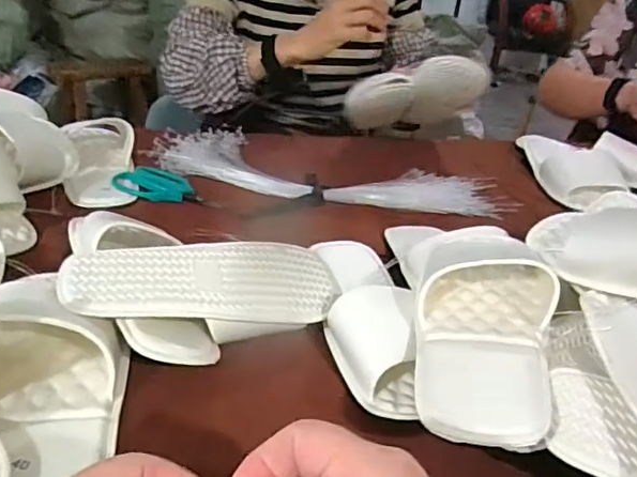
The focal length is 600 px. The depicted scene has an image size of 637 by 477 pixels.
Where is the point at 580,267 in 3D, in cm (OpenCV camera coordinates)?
(21.0, 2.4, 47.9)

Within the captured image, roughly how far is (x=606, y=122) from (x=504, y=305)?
1135 mm

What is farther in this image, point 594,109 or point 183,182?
point 594,109

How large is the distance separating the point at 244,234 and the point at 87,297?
0.826 feet

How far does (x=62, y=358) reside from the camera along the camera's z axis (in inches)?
17.86

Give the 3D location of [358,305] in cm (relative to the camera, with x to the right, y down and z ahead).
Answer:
(3.1, 5.3, 47.3)

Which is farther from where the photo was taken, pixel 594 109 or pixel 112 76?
pixel 112 76

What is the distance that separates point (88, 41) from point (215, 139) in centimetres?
187.5

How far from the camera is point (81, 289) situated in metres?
0.441

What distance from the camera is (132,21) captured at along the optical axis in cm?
244.6

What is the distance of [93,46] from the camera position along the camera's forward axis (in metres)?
2.457

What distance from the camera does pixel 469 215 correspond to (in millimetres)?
760

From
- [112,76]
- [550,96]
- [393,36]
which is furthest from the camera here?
[112,76]

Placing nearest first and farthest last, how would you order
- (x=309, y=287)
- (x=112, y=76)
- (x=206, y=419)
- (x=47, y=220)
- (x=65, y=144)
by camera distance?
1. (x=206, y=419)
2. (x=309, y=287)
3. (x=47, y=220)
4. (x=65, y=144)
5. (x=112, y=76)

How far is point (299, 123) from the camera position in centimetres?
113.4

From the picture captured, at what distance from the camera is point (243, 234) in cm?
67.0

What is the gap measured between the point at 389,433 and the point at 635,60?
4.134ft

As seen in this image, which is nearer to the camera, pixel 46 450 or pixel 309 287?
pixel 46 450

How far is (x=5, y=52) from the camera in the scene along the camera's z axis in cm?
212.5

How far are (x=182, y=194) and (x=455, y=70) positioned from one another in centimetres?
39.8

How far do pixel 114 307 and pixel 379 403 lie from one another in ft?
0.677

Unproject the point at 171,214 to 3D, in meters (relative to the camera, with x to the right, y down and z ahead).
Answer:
(-0.168, -0.028, 0.686)

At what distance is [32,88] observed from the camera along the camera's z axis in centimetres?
230.3
